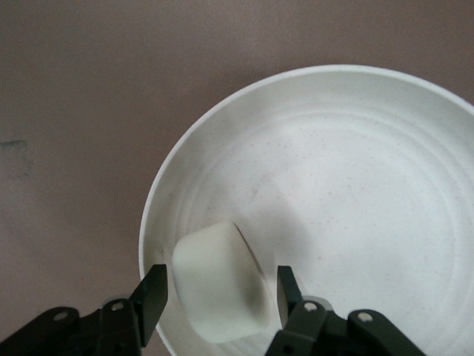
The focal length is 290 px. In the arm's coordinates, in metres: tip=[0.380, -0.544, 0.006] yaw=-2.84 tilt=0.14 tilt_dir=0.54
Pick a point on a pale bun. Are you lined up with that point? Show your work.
Pale bun: pixel (215, 279)
Spot straight below the gripper: (221, 289)
Error right in the picture ≈ 0.003 m
Error up in the picture ≈ 0.018 m
Picture right, in the arm's axes = (cos(yaw), sin(yaw)) = (cos(-2.84), sin(-2.84)) = (-0.955, -0.297)
Picture up, in the arm's axes = (-sin(yaw), cos(yaw)) = (0.297, -0.955)
Move = error right × picture right + error up × picture up = 0.003 × (-0.955, -0.297) + 0.018 × (0.297, -0.955) = (0.002, -0.018) m
Goal = tip + move = (0.380, -0.544) + (0.002, -0.018) = (0.382, -0.562) m
Length of the move = √(0.002² + (-0.018)²) = 0.018 m
Lined up (within 0.02 m)? 0.018 < 0.02, so yes
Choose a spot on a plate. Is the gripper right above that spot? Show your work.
Plate: pixel (355, 185)
Spot straight below the gripper: (221, 289)
Error right in the picture ≈ 0.074 m
Error up in the picture ≈ 0.059 m
Picture right, in the arm's axes = (cos(yaw), sin(yaw)) = (cos(-2.84), sin(-2.84)) = (-0.955, -0.297)
Picture up, in the arm's axes = (-sin(yaw), cos(yaw)) = (0.297, -0.955)
Move = error right × picture right + error up × picture up = 0.074 × (-0.955, -0.297) + 0.059 × (0.297, -0.955) = (-0.053, -0.078) m
Goal = tip + move = (0.380, -0.544) + (-0.053, -0.078) = (0.327, -0.622) m
Length of the move = √((-0.053)² + (-0.078)²) = 0.094 m
Lined up (within 0.02 m)? 0.094 ≥ 0.02, so no
